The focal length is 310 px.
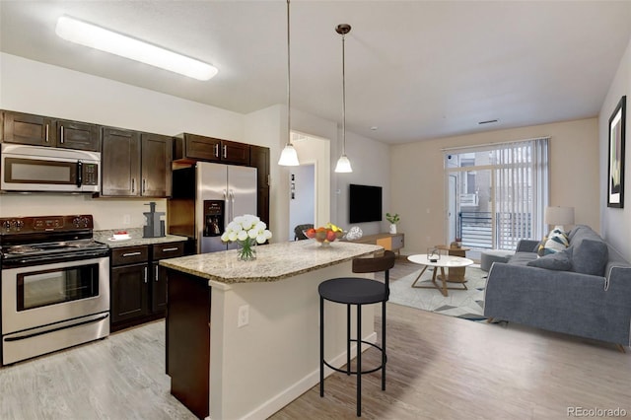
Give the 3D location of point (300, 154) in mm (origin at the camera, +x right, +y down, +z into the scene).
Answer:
(-327, -1192, 6633)

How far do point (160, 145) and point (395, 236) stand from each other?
493cm

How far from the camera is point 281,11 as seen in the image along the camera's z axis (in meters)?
2.42

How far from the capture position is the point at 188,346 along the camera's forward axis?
1958mm

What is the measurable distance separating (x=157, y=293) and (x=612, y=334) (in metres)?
4.39

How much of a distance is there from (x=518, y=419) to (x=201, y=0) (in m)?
3.51

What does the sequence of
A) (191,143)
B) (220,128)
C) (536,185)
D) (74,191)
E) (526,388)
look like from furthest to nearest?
(536,185) → (220,128) → (191,143) → (74,191) → (526,388)

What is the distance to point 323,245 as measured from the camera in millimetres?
2828

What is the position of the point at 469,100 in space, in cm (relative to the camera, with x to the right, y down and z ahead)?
(222, -158, 446)

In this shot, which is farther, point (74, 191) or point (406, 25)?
point (74, 191)

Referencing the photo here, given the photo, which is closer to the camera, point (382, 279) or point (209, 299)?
point (209, 299)

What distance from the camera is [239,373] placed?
177cm

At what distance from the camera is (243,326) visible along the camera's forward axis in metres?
1.79

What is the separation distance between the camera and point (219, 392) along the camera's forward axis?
5.63 feet

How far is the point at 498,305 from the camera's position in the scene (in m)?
3.21

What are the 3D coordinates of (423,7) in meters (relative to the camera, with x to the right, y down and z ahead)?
(0.82, -1.54, 2.36)

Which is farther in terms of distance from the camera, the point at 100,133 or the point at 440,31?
the point at 100,133

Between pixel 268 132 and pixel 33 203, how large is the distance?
9.47 ft

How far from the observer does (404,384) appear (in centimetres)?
226

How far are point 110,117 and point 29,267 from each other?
187cm

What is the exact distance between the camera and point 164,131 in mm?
4102

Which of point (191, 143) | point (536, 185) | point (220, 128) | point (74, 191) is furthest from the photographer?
point (536, 185)

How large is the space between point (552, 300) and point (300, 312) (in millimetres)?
2478
